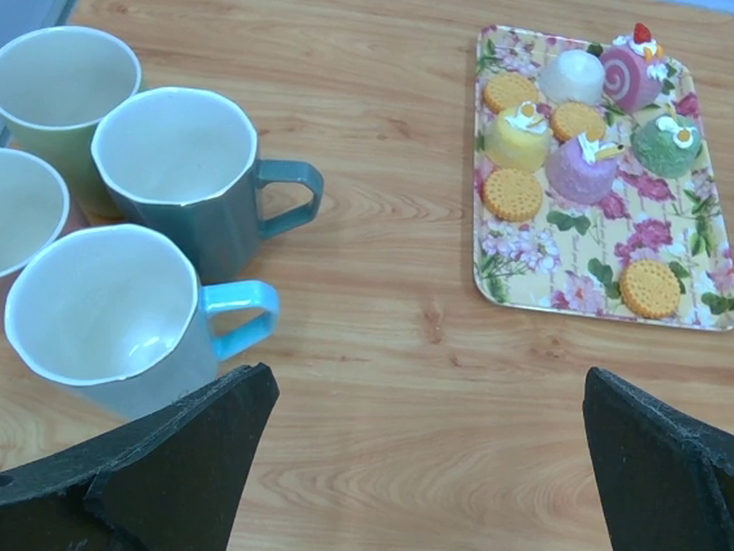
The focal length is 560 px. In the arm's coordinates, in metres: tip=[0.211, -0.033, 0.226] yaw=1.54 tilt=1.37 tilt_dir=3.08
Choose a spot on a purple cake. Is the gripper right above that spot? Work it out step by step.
Purple cake: pixel (583, 163)
Spot straight below the gripper: (372, 504)
Offset right in the image: about 0.151 m
Offset up in the image: about 0.257 m
Image right, in the arm's axes = (cos(yaw), sin(yaw)) = (cos(1.54), sin(1.54)) = (0.031, 1.000)
Image up, in the arm's axes = (-sin(yaw), cos(yaw)) = (-1.000, 0.031)
Move = offset right * image right + offset up * image up = 0.151 * (0.031, 1.000) + 0.257 * (-1.000, 0.031) = (-0.252, 0.159) m
Target = tip + move = (0.211, -0.033) + (-0.252, 0.159) = (-0.041, 0.126) m
Distance to move = sqrt((-0.252)^2 + 0.159^2) = 0.298 m
Lined up (within 0.02 m)? 0.298 >= 0.02, so no
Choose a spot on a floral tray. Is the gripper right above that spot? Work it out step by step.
Floral tray: pixel (552, 261)
Spot straight below the gripper: (372, 504)
Offset right in the image: about 0.130 m
Offset up in the image: about 0.184 m
Image right, in the arm's axes = (cos(yaw), sin(yaw)) = (cos(1.54), sin(1.54)) = (0.031, 1.000)
Image up, in the arm's axes = (-sin(yaw), cos(yaw)) = (-1.000, 0.031)
Move = offset right * image right + offset up * image up = 0.130 * (0.031, 1.000) + 0.184 * (-1.000, 0.031) = (-0.180, 0.136) m
Target = tip + move = (0.211, -0.033) + (-0.180, 0.136) = (0.031, 0.103) m
Distance to move = sqrt((-0.180)^2 + 0.136^2) = 0.226 m
Lined up (within 0.02 m)? 0.226 >= 0.02, so no
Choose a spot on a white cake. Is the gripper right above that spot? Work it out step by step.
White cake: pixel (571, 78)
Spot straight below the gripper: (372, 504)
Offset right in the image: about 0.155 m
Offset up in the image: about 0.358 m
Image right, in the arm's axes = (cos(yaw), sin(yaw)) = (cos(1.54), sin(1.54)) = (0.031, 1.000)
Image up, in the arm's axes = (-sin(yaw), cos(yaw)) = (-1.000, 0.031)
Move = offset right * image right + offset up * image up = 0.155 * (0.031, 1.000) + 0.358 * (-1.000, 0.031) = (-0.353, 0.166) m
Target = tip + move = (0.211, -0.033) + (-0.353, 0.166) = (-0.142, 0.133) m
Distance to move = sqrt((-0.353)^2 + 0.166^2) = 0.390 m
Lined up (within 0.02 m)? 0.390 >= 0.02, so no
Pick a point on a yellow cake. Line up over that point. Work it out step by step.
Yellow cake: pixel (518, 137)
Spot straight below the gripper: (372, 504)
Offset right in the image: about 0.100 m
Offset up in the image: about 0.279 m
Image right, in the arm's axes = (cos(yaw), sin(yaw)) = (cos(1.54), sin(1.54)) = (0.031, 1.000)
Image up, in the arm's axes = (-sin(yaw), cos(yaw)) = (-1.000, 0.031)
Move = offset right * image right + offset up * image up = 0.100 * (0.031, 1.000) + 0.279 * (-1.000, 0.031) = (-0.276, 0.109) m
Target = tip + move = (0.211, -0.033) + (-0.276, 0.109) = (-0.065, 0.076) m
Distance to move = sqrt((-0.276)^2 + 0.109^2) = 0.297 m
Lined up before moving (within 0.02 m)? 0.297 >= 0.02, so no
